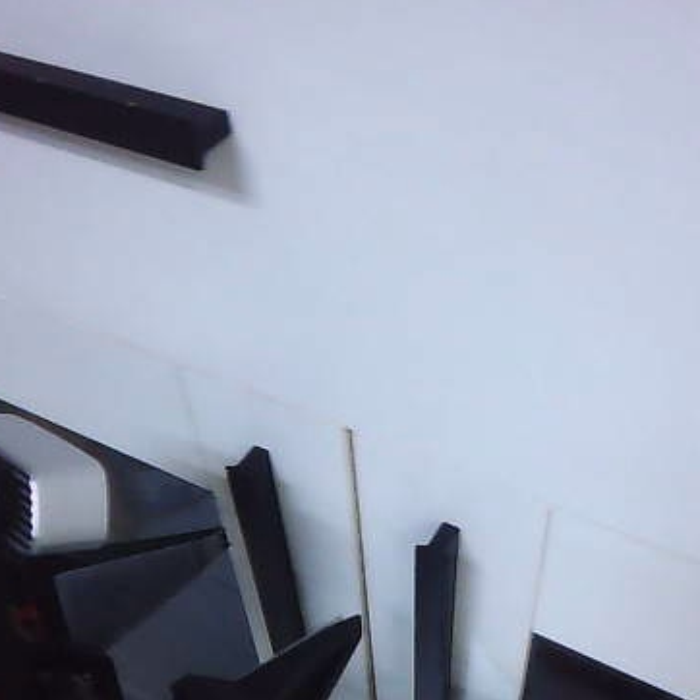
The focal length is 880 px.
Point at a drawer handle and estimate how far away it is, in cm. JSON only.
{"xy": [159, 126], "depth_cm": 21.9}
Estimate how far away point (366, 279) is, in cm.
23.5
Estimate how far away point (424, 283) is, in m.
0.23
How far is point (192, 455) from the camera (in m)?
0.35
